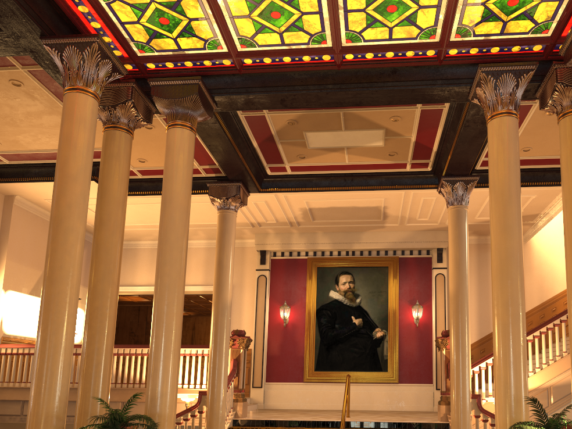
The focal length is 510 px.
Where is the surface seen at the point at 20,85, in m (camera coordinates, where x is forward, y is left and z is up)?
(7.64, 3.62, 1.70)

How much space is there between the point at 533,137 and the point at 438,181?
1888 mm

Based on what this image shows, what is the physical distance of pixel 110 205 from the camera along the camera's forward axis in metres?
6.46

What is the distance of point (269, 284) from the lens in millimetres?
14140

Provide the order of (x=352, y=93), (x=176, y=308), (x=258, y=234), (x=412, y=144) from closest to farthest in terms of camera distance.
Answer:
1. (x=176, y=308)
2. (x=352, y=93)
3. (x=412, y=144)
4. (x=258, y=234)

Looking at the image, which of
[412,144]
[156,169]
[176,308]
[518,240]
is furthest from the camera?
[156,169]

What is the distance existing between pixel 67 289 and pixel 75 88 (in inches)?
87.2

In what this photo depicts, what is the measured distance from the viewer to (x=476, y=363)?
9.24m

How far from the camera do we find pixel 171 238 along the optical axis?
6.17 metres

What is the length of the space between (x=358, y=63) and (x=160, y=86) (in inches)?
96.6

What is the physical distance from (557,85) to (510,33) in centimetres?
81

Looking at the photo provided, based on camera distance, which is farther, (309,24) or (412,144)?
(412,144)

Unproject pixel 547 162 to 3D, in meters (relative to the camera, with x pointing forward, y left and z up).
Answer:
(9.03, -4.69, 0.95)

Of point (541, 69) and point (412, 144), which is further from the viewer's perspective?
point (412, 144)

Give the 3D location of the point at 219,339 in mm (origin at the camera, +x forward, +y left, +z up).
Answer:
(8888, 1162, -2218)

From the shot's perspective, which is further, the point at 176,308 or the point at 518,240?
the point at 176,308

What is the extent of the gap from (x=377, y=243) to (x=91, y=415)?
9.36 meters

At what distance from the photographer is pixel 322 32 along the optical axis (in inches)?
243

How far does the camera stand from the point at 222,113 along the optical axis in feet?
25.3

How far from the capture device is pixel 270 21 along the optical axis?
19.9ft

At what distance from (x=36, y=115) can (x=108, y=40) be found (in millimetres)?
2529

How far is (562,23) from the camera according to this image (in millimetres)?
5723

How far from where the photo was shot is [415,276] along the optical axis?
44.3 ft
